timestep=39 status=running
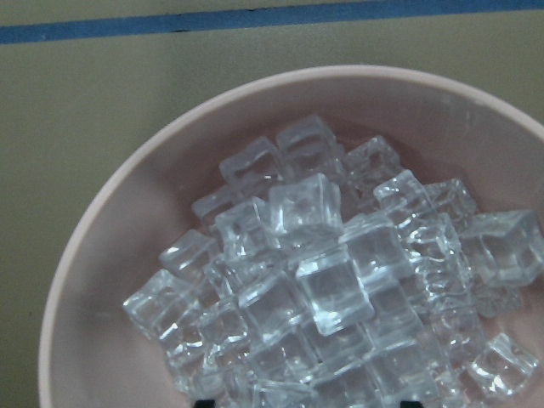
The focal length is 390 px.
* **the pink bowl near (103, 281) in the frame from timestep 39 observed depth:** 148 mm.
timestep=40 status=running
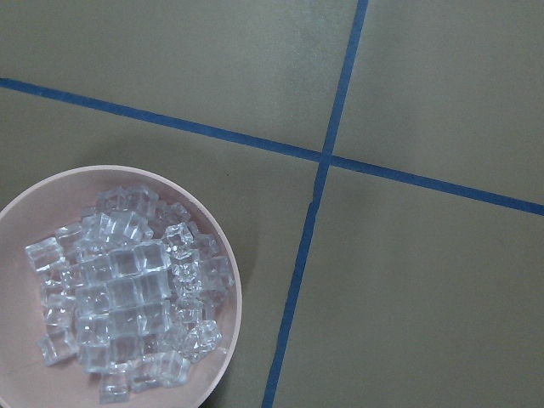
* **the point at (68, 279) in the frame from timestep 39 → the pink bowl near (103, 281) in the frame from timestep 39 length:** 21 mm.
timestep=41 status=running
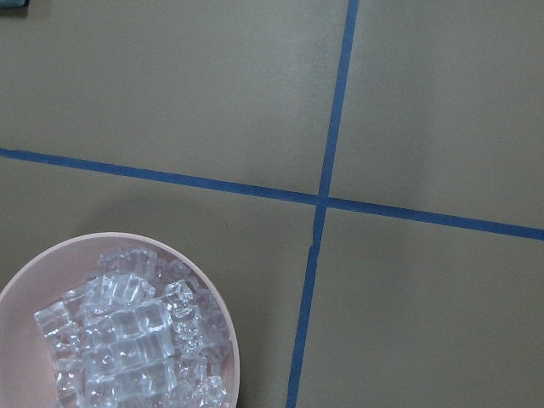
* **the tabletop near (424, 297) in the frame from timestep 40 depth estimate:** 381 mm.
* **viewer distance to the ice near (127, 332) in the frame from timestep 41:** 328 mm.
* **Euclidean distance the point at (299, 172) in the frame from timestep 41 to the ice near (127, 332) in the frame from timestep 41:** 212 mm.
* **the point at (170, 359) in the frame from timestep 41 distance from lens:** 327 mm.
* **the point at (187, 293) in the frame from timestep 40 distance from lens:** 328 mm.
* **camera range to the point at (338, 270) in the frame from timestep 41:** 379 mm.
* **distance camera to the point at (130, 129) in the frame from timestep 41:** 411 mm.
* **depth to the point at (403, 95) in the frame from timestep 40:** 392 mm.
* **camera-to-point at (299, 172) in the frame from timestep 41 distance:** 393 mm.
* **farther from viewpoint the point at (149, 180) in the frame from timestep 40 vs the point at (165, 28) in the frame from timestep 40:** The point at (165, 28) in the frame from timestep 40.
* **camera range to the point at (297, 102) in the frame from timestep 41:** 401 mm.
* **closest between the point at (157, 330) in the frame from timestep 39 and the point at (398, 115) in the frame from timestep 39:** The point at (398, 115) in the frame from timestep 39.
